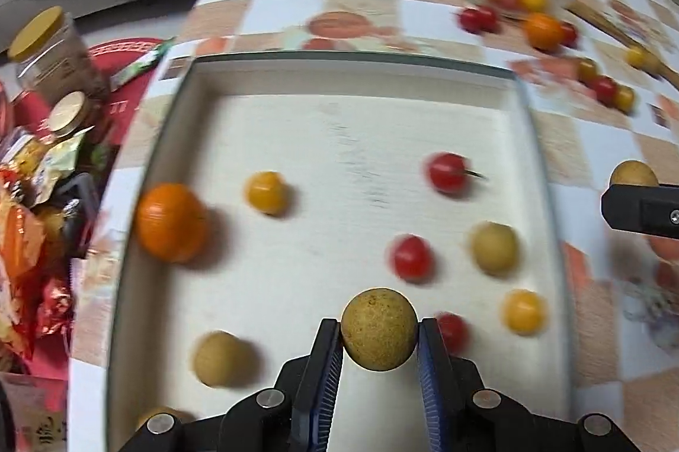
I need the width of the pale round fruit seen at column 377, row 323. Answer in centimetres.
2.3
The shallow white tray seen at column 348, row 131 and the orange seen at column 170, row 214: which is further from the camera?
shallow white tray
Camera distance of the pale round fruit seen at column 377, row 323? Answer in centimetres.
10.5
